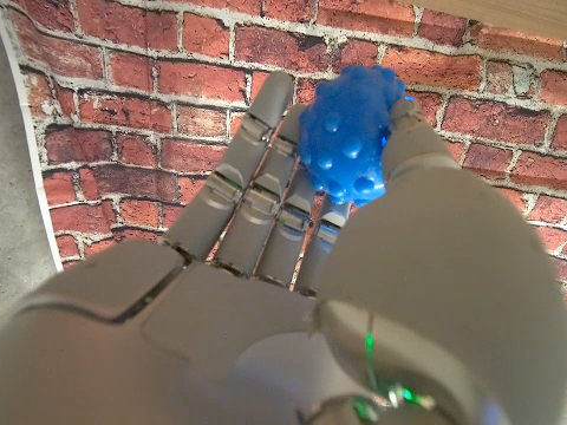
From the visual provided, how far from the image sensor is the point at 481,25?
47.7 centimetres

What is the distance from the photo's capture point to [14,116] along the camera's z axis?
46.6 cm

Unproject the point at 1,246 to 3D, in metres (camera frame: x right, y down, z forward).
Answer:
(-0.502, 0.056, 0.476)

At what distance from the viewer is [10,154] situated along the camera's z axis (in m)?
0.468

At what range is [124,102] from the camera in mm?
540

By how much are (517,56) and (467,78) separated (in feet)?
0.314

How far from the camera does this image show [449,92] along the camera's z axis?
48.6 cm

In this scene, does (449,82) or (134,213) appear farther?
(134,213)

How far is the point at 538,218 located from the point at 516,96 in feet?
0.749

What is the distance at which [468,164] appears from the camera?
504 millimetres

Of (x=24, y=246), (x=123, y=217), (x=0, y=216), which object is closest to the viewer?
(x=0, y=216)

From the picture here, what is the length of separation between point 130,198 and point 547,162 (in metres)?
0.857

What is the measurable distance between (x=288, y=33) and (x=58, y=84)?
1.393 feet

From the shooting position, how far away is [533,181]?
49.7cm

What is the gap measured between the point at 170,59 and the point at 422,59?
474 millimetres

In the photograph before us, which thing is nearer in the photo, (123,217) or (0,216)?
(0,216)

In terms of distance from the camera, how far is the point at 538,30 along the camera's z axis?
456 millimetres

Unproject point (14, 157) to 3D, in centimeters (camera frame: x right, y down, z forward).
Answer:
(-47.4, -8.9, 47.5)

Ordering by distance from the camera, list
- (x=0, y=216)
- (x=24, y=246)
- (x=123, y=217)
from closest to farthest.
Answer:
(x=0, y=216) → (x=24, y=246) → (x=123, y=217)

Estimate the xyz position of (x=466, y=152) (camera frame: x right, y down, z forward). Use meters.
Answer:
(0.350, -0.105, 0.501)

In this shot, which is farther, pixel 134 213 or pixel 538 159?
pixel 134 213

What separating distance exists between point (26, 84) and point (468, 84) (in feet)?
2.371

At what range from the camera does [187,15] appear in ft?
1.597
